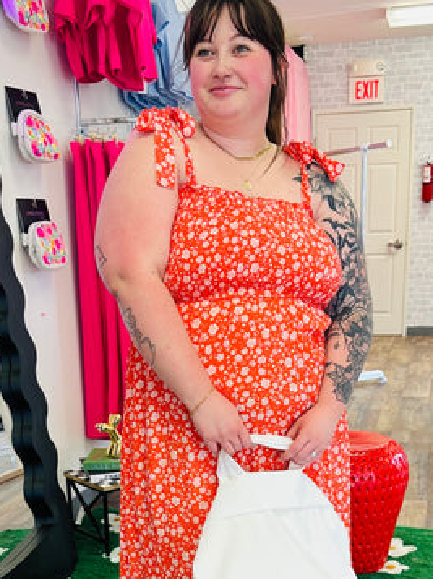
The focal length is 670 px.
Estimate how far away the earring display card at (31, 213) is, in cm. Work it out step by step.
Edges: (16, 216), (50, 216)
True size: about 11.6 cm
Apparent size = 50 - 16 = 34 px
Distance = focal length * true size / apparent size = 670 * 11.6 / 34 = 228.6 cm
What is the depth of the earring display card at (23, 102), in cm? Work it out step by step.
Edges: (6, 104), (39, 104)
True size: about 11.1 cm
Apparent size = 39 - 6 = 33 px
Distance = focal length * true size / apparent size = 670 * 11.1 / 33 = 225.4 cm
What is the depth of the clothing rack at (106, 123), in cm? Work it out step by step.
Edges: (77, 125), (134, 125)
True size: about 23.0 cm
Apparent size = 134 - 77 = 57 px
Distance = focal length * true size / apparent size = 670 * 23.0 / 57 = 270.4 cm
